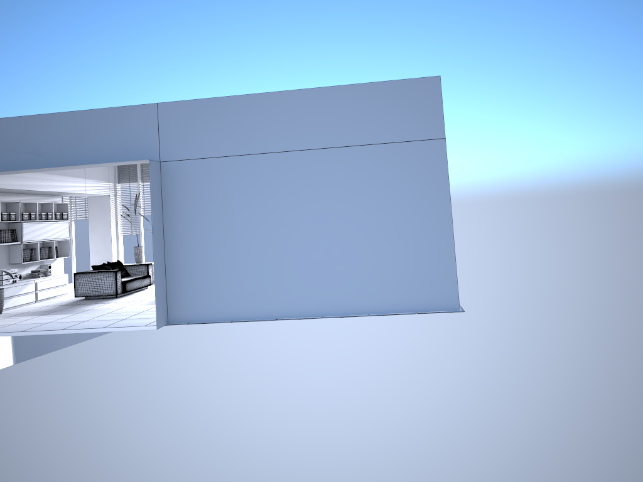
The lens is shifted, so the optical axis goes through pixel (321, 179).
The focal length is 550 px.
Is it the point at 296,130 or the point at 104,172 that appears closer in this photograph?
the point at 296,130

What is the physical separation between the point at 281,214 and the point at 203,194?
1.12 meters

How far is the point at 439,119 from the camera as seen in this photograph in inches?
285

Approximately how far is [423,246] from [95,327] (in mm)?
4634

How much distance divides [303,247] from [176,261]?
5.80 feet

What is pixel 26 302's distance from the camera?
10.6 meters

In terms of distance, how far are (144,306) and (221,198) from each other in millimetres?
3096

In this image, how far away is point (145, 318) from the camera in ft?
26.7

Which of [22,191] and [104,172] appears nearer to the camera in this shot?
[22,191]

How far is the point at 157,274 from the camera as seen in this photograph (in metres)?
7.34

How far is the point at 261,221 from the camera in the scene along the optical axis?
24.5ft

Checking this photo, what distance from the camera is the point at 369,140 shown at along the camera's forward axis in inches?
289

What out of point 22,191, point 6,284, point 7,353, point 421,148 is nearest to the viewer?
point 421,148

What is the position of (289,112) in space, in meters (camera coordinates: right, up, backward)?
(-0.43, 0.91, -7.50)

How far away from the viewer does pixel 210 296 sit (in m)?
7.49

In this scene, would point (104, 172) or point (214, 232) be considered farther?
point (104, 172)

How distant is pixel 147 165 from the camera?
14360mm

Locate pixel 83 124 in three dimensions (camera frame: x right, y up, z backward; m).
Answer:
(-3.38, 0.78, -7.86)

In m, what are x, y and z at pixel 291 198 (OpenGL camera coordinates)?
(-0.41, -0.26, -7.43)

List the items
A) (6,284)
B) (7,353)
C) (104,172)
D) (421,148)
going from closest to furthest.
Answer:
1. (421,148)
2. (6,284)
3. (104,172)
4. (7,353)

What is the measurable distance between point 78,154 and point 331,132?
11.8 ft

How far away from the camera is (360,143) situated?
24.1 feet

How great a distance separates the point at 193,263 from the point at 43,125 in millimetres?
2988
